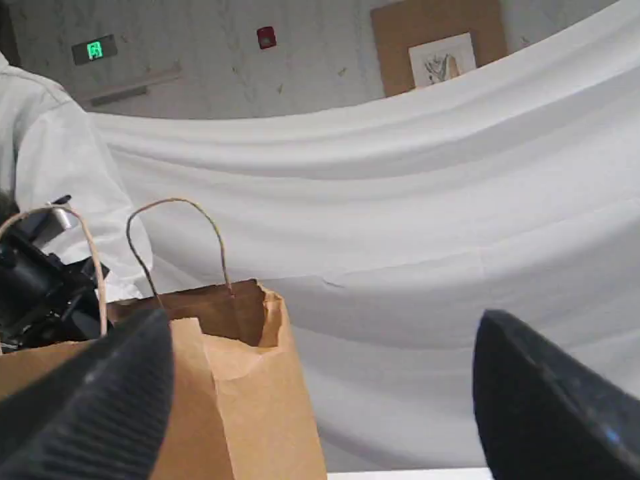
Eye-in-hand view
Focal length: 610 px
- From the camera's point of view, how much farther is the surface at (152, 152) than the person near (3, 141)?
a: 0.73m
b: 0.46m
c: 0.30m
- b
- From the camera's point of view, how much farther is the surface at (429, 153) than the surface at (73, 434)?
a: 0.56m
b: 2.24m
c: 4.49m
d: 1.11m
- d
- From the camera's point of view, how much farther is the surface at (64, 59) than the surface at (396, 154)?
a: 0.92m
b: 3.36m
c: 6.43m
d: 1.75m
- b
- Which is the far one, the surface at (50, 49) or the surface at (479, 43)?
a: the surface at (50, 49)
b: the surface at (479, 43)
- a
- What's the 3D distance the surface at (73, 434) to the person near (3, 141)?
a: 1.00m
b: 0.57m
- a
